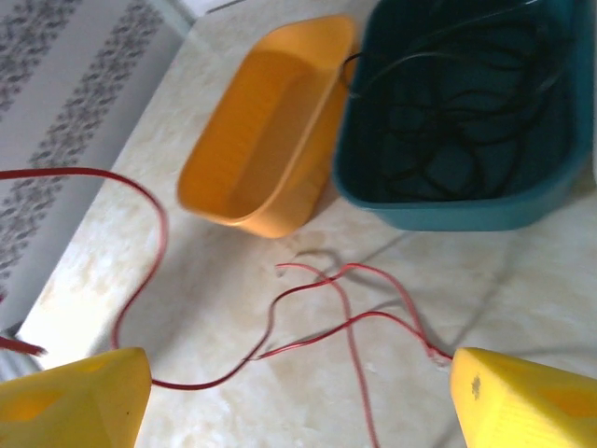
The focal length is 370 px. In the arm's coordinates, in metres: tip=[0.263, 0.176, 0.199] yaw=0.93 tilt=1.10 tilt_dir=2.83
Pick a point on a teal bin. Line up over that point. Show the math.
Teal bin: at (558, 147)
Going straight down, the gripper lands at: (463, 415)
Offset right in the image ~ 0.104 m
Offset up in the image ~ 0.163 m
Image right, in the arm's axes = (cos(yaw), sin(yaw)) = (cos(0.93), sin(0.93)) = (0.598, 0.802)
Image up, in the arm's axes = (-sin(yaw), cos(yaw)) = (-0.802, 0.598)
Move = offset right * image right + offset up * image up = 0.104 * (0.598, 0.802) + 0.163 * (-0.802, 0.598) = (-0.069, 0.181) m
Goal = tip + move = (0.263, 0.176) + (-0.069, 0.181) = (0.194, 0.357) m
Length of the move = sqrt((-0.069)**2 + 0.181**2) = 0.194 m
Already lined up (within 0.02 m)? 0.194 >= 0.02, so no
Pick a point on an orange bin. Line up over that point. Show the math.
Orange bin: at (256, 172)
Going straight down, the gripper lands at: (463, 415)
Offset right in the image ~ -0.173 m
Offset up in the image ~ 0.269 m
Image right, in the arm's axes = (cos(yaw), sin(yaw)) = (cos(0.93), sin(0.93)) = (0.598, 0.802)
Image up, in the arm's axes = (-sin(yaw), cos(yaw)) = (-0.802, 0.598)
Move = offset right * image right + offset up * image up = -0.173 * (0.598, 0.802) + 0.269 * (-0.802, 0.598) = (-0.319, 0.022) m
Goal = tip + move = (0.263, 0.176) + (-0.319, 0.022) = (-0.056, 0.198) m
Length of the move = sqrt((-0.319)**2 + 0.022**2) = 0.320 m
Already lined up (within 0.02 m)? 0.320 >= 0.02, so no
